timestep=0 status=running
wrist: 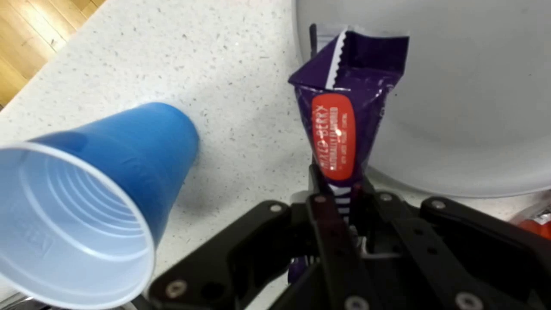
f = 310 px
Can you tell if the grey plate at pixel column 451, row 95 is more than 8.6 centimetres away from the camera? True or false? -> true
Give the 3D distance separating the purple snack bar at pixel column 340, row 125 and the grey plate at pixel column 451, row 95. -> 12.7 centimetres
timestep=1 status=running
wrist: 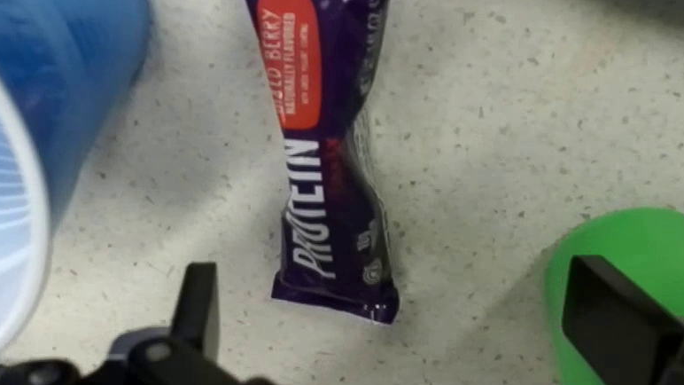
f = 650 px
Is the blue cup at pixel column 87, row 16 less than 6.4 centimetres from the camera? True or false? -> false
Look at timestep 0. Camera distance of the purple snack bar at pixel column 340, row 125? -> 13.0 centimetres
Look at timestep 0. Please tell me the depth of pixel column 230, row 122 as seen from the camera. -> 23.7 centimetres
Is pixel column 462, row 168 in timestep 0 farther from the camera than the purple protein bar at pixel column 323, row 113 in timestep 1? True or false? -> true
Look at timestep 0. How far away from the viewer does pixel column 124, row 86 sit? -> 23.1 centimetres
